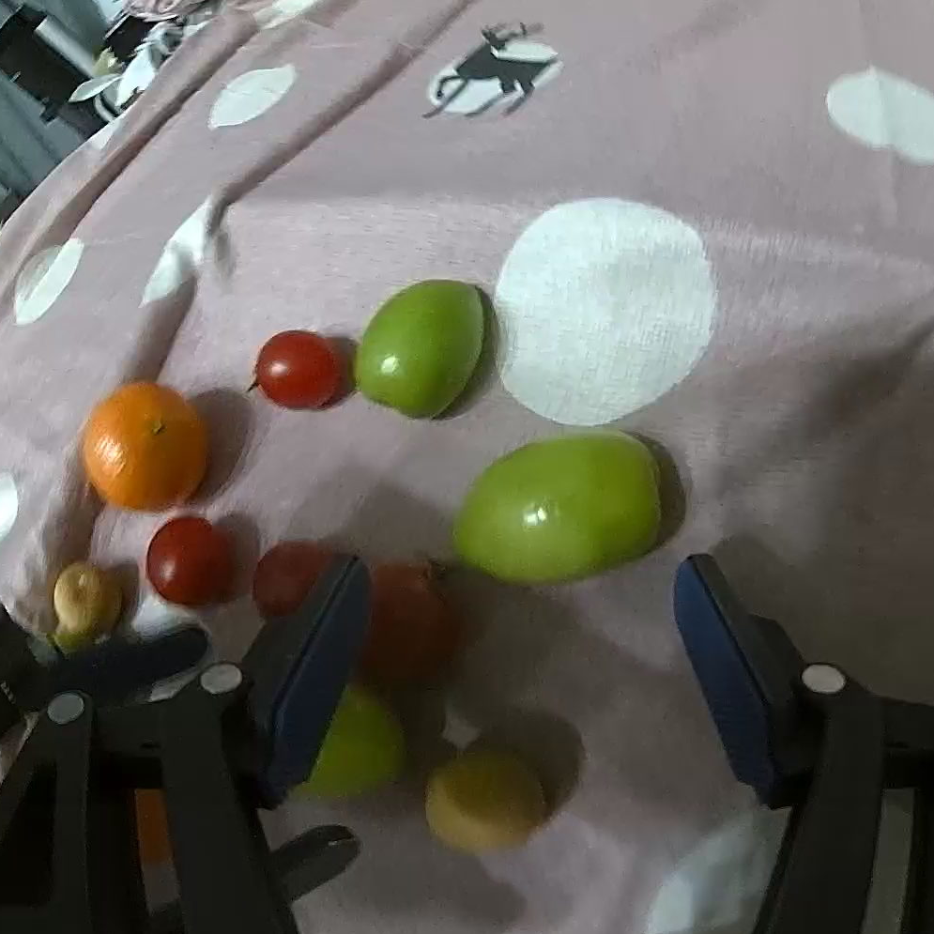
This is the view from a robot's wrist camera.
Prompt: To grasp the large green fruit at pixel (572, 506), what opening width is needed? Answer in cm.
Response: About 3.1 centimetres.

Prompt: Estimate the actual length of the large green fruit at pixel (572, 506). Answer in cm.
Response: About 4.9 centimetres.

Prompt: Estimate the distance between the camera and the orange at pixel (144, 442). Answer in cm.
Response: About 15.3 centimetres.

